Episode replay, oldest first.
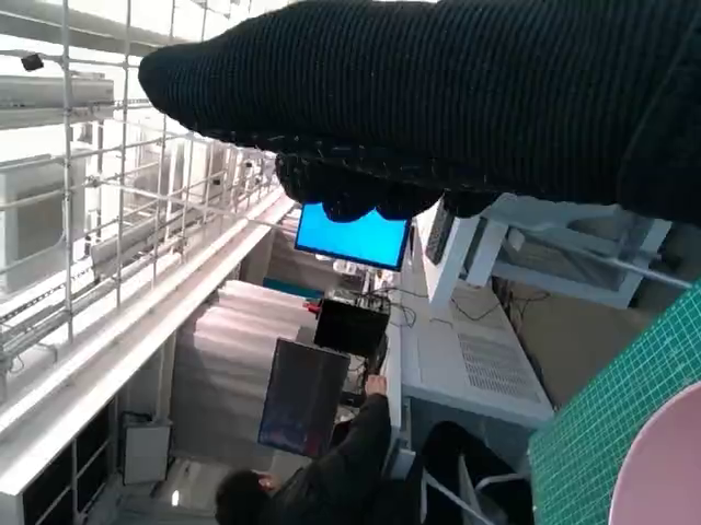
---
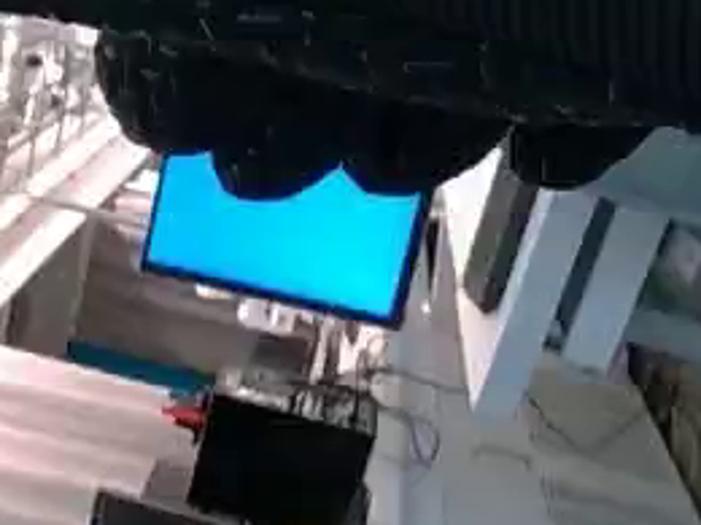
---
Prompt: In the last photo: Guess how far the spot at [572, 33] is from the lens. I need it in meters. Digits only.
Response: 0.069

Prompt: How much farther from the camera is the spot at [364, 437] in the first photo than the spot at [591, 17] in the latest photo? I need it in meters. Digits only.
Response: 1.200

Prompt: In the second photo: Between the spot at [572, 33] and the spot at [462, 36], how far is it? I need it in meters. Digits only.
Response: 0.007

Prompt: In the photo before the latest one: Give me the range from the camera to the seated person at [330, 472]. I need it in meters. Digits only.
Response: 1.206

